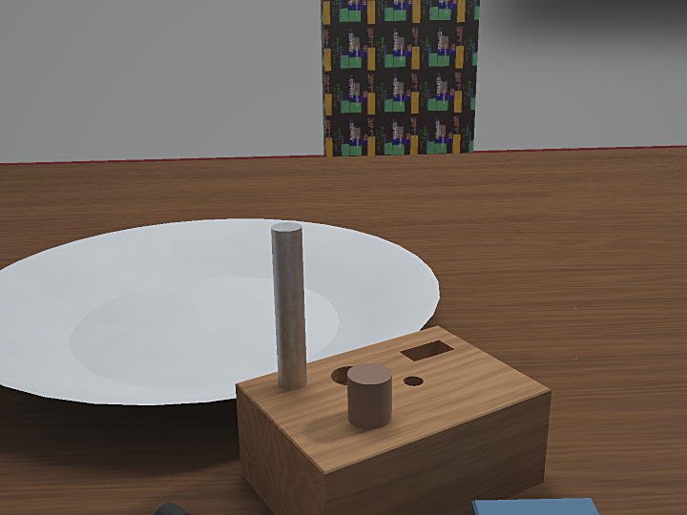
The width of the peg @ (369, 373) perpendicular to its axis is 14 mm.
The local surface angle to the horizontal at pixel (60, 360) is 19°.
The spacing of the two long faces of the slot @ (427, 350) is 9 mm.
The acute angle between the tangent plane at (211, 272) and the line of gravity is 72°.
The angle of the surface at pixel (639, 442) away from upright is 90°.
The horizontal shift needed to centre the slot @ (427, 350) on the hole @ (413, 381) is 24 mm.
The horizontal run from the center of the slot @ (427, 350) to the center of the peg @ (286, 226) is 53 mm.
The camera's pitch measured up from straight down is 71°.
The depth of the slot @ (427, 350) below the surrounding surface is 6 mm.
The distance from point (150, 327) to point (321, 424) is 174 mm.
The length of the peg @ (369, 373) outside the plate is 15 mm.
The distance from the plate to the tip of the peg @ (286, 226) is 55 mm.
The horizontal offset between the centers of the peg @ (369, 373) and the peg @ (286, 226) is 34 mm.
